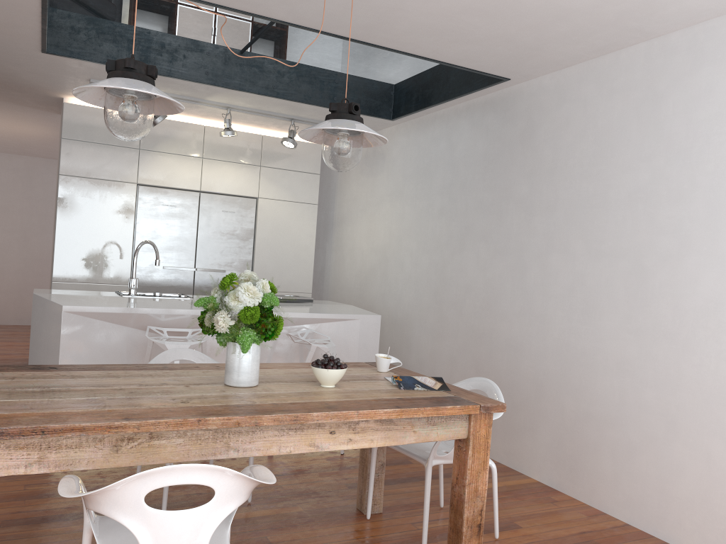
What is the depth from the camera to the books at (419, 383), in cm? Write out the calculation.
Edges: (391, 382), (445, 384)
Physical span parallel to the image plane ≈ 23.2 cm
Apparent span = √((445 − 391)² + (384 − 382)²) = 54 px
Focal length ≈ 630 px
Distance from the camera = focal length × physical span / apparent span = 630 × 23.2 / 54 = 270.7 cm
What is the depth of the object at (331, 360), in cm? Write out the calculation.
Edges: (311, 364), (346, 364)
Physical span parallel to the image plane ≈ 14.3 cm
Apparent span = 346 − 311 = 35 px
Distance from the camera = focal length × physical span / apparent span = 630 × 14.3 / 35 = 257.4 cm
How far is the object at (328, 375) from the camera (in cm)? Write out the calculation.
Edges: (311, 368), (346, 370)
Physical span parallel to the image plane ≈ 13.9 cm
Apparent span = √((346 − 311)² + (370 − 368)²) = 35 px
Distance from the camera = focal length × physical span / apparent span = 630 × 13.9 / 35 = 250.2 cm
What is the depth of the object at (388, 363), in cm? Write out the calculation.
Edges: (375, 362), (401, 362)
Physical span parallel to the image plane ≈ 12.3 cm
Apparent span = 401 − 375 = 26 px
Distance from the camera = focal length × physical span / apparent span = 630 × 12.3 / 26 = 298.0 cm
